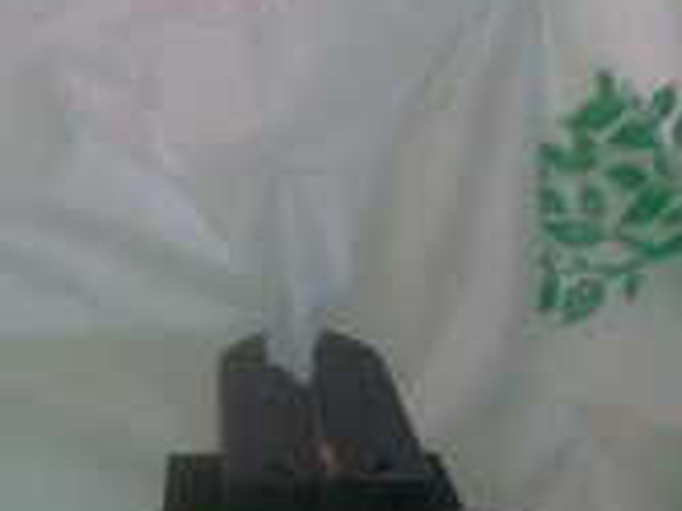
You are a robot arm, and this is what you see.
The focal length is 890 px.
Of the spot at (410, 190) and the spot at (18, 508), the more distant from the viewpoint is the spot at (410, 190).
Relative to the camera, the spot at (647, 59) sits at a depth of 7.4 inches.
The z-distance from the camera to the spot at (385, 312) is 6.2 inches.
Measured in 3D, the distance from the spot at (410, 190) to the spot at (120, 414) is 2.7 inches.
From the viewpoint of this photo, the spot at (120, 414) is 6.1 inches away.
